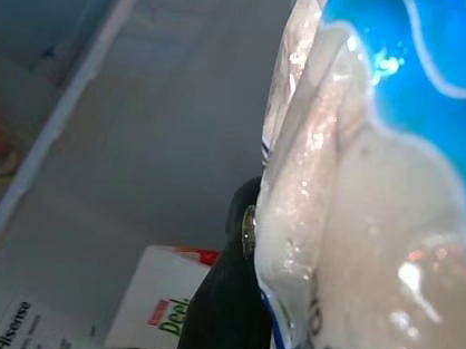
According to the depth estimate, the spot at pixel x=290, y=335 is 0.06 metres from the camera.
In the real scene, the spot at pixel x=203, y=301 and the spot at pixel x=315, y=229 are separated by 0.02 metres, point to point.
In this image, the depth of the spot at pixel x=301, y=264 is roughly 0.06 metres.
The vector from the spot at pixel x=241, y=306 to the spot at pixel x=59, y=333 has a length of 0.21 metres.
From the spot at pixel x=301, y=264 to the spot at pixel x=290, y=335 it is 0.01 metres.
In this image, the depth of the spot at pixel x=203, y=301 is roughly 0.07 metres.
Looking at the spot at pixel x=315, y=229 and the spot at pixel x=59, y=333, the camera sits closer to the spot at pixel x=315, y=229.
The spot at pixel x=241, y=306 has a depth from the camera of 0.07 metres.
